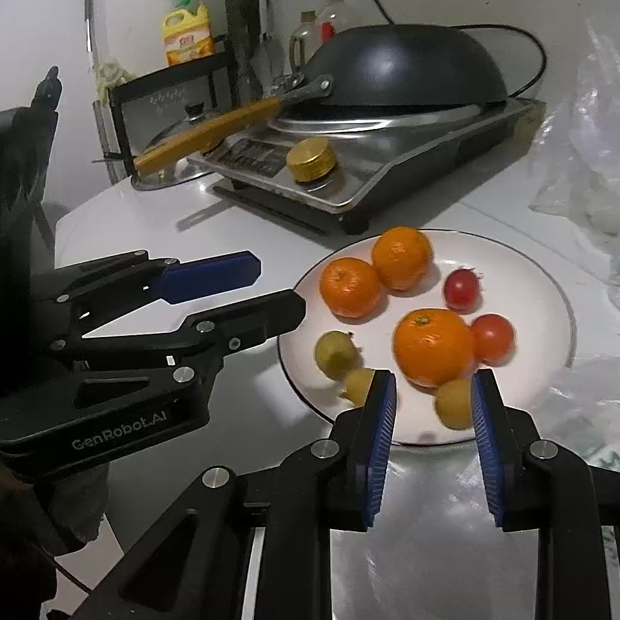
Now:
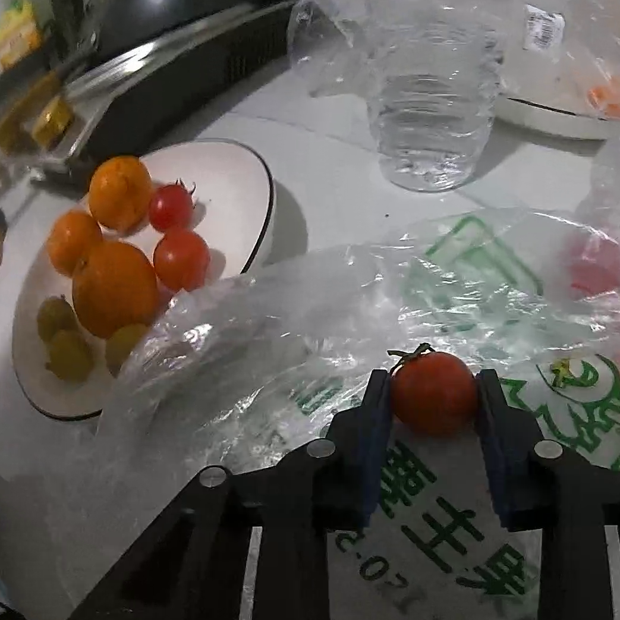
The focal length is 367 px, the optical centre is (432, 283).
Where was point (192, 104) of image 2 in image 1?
[422, 184]
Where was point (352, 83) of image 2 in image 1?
[571, 211]
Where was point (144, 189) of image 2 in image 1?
[429, 262]
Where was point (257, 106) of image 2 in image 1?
[485, 206]
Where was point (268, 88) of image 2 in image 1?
[487, 189]
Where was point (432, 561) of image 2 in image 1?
out of view
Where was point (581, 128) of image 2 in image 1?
out of view
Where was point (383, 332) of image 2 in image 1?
out of view
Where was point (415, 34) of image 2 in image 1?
out of view
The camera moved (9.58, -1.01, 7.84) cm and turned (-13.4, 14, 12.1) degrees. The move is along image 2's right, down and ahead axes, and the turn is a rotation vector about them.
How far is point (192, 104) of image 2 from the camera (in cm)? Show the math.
In image 1: (422, 184)
Lens distortion: too large to triangulate
Depth by eye ≈ 26.4 cm
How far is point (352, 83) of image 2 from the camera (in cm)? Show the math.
In image 1: (571, 211)
Lens distortion: too large to triangulate
Depth by eye ≈ 27.6 cm
